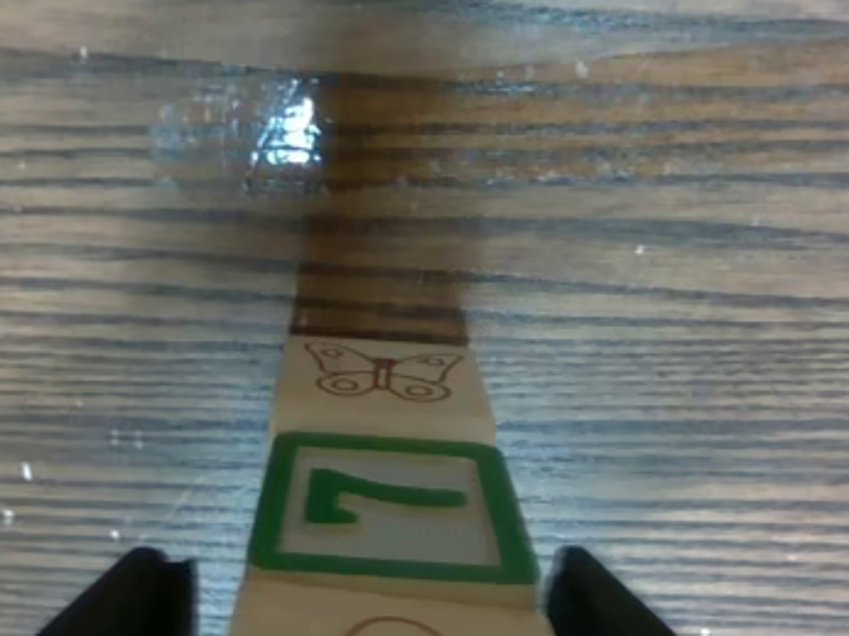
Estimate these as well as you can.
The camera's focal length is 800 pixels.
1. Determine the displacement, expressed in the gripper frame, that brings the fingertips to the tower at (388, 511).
6 mm right, 13 mm up, 1 mm back
